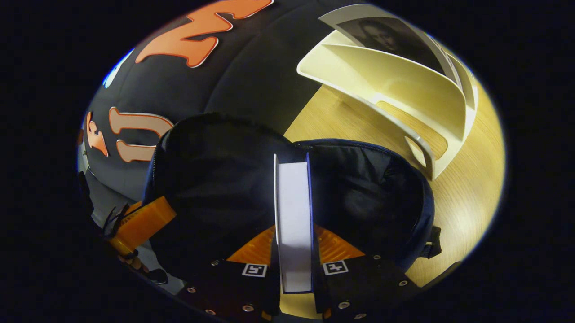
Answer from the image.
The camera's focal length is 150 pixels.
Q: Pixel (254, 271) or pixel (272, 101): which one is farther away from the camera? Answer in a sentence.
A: Pixel (272, 101) is further.
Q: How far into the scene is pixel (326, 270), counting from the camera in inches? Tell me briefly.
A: 2.3 inches or so.
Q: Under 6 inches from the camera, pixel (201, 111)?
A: No.
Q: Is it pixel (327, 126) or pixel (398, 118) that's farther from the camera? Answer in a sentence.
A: That would be pixel (327, 126).
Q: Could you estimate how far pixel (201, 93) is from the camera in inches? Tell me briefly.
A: 11.4 inches, roughly.
